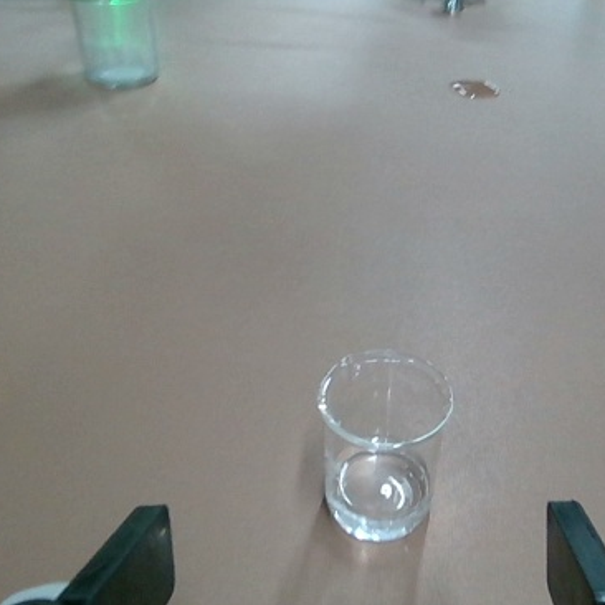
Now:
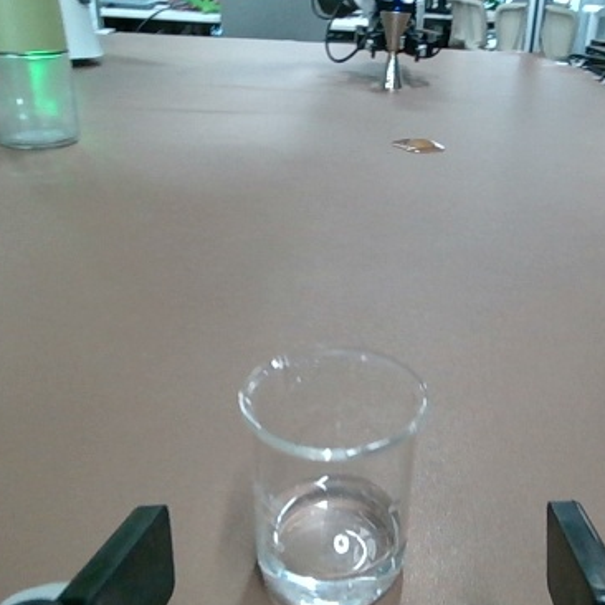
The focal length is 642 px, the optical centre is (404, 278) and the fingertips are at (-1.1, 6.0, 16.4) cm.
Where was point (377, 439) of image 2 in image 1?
[415, 435]
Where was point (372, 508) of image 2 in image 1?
[410, 465]
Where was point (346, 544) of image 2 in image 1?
[389, 491]
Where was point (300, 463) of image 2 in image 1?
[356, 444]
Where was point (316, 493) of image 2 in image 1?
[368, 452]
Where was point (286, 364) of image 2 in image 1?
[350, 363]
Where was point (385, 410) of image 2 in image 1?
[424, 409]
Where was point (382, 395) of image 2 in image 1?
[422, 395]
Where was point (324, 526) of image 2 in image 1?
[374, 475]
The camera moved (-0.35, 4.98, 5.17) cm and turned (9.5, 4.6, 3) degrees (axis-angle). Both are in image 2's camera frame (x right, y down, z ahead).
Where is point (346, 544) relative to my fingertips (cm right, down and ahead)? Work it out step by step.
In image 1: (389, 491)
Lens distortion: small
Corrected for the turn = (389, 491) rotated by (-9.5, -4.6, -3) degrees = (349, 621)
Shift in y = 621 - 544 = 77 px
Pixels from centre = 621 - 278 = 343 px
Depth = (focal length * move down - pixels from centre * move ahead) / shift = (642 * 4.98 - 343 * 5.17) / 77 = (3197.16 - 1773.31) / 77 = 1423.85 / 77 = 18.5 cm
Right of the camera = (x - centre x) * depth / focal length = (346 - 404) * 18.5 / 642 = -1.7 cm
Down from the camera = (y - centre y) * depth / focal length = (544 - 278) * 18.5 / 642 = 7.7 cm
From the fingertips = (right, down, depth) - fingertips = (-1.7, 7.7, 18.5) - (-1.1, 6.0, 16.4) = (-0.6, 1.7, 2.1) cm
Between the fingers? no
